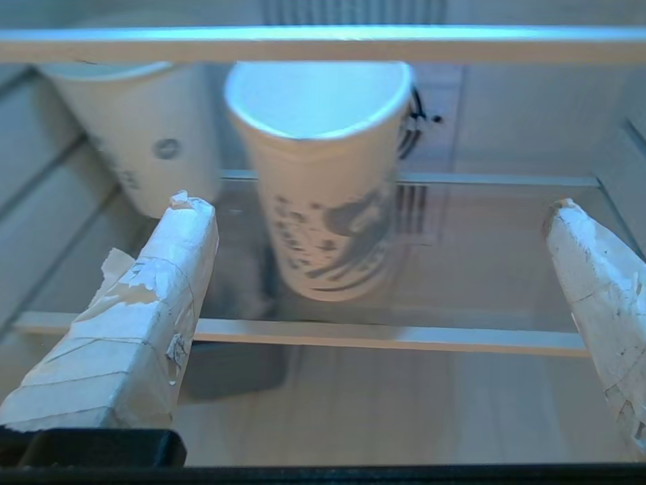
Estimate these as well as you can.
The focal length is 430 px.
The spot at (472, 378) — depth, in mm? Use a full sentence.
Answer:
The spot at (472, 378) lies at roughly 328 mm from the camera.
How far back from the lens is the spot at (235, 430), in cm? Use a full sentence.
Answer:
The depth of the spot at (235, 430) is 32.2 cm.
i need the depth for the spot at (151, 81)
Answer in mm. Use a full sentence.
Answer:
Looking through the camera, the spot at (151, 81) is about 249 mm away.
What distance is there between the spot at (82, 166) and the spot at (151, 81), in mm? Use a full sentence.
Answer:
The spot at (82, 166) and the spot at (151, 81) are 104 mm apart.
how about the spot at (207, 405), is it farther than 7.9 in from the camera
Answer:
Yep.
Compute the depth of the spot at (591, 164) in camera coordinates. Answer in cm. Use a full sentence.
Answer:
The distance between the lens and the spot at (591, 164) is 33.5 cm.
